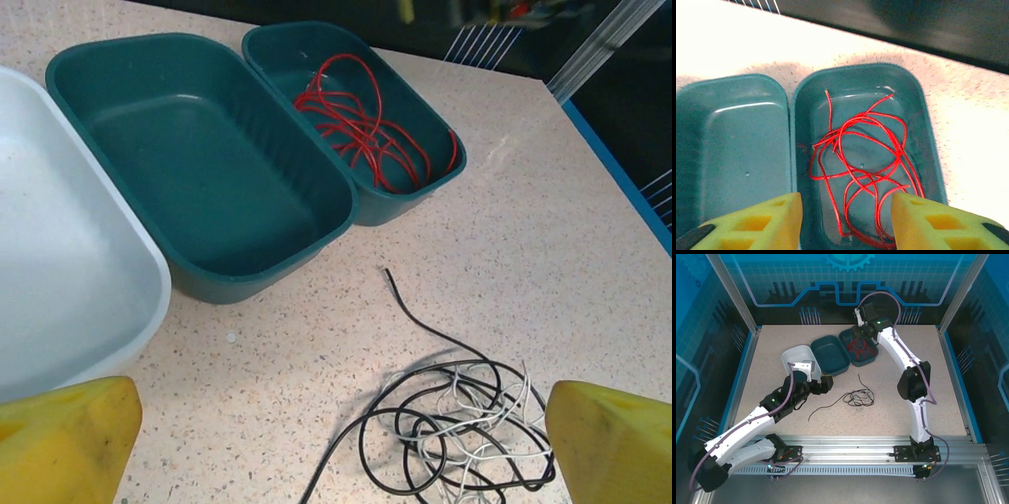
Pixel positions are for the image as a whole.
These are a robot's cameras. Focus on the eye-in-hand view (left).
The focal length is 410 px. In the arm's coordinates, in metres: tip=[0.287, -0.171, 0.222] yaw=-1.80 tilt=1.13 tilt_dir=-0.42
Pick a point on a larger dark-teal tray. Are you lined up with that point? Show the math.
Larger dark-teal tray: at (200, 157)
Spot straight below the gripper: (215, 487)
Error right in the picture ≈ -0.063 m
Error up in the picture ≈ 0.264 m
Picture right, in the arm's axes = (cos(yaw), sin(yaw)) = (cos(-1.80), sin(-1.80)) = (-0.227, -0.974)
Picture up, in the arm's axes = (-sin(yaw), cos(yaw)) = (0.974, -0.227)
Move = error right * picture right + error up * picture up = -0.063 * (-0.227, -0.974) + 0.264 * (0.974, -0.227) = (0.271, 0.001) m
Goal = tip + move = (0.287, -0.171) + (0.271, 0.001) = (0.558, -0.170) m
Length of the move = sqrt(0.271^2 + 0.001^2) = 0.271 m
Lined up (within 0.02 m)? 0.271 >= 0.02, so no
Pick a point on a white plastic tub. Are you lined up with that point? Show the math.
White plastic tub: at (53, 263)
Spot straight below the gripper: (215, 487)
Error right in the picture ≈ -0.137 m
Error up in the picture ≈ 0.131 m
Picture right, in the arm's axes = (cos(yaw), sin(yaw)) = (cos(-1.80), sin(-1.80)) = (-0.227, -0.974)
Picture up, in the arm's axes = (-sin(yaw), cos(yaw)) = (0.974, -0.227)
Move = error right * picture right + error up * picture up = -0.137 * (-0.227, -0.974) + 0.131 * (0.974, -0.227) = (0.159, 0.104) m
Goal = tip + move = (0.287, -0.171) + (0.159, 0.104) = (0.446, -0.067) m
Length of the move = sqrt(0.159^2 + 0.104^2) = 0.190 m
Lined up (within 0.02 m)? 0.190 >= 0.02, so no
